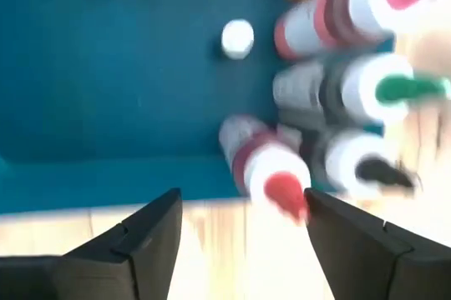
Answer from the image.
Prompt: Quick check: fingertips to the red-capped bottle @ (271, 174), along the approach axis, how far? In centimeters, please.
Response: 1.3 centimeters

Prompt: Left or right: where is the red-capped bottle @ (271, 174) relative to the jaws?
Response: Right

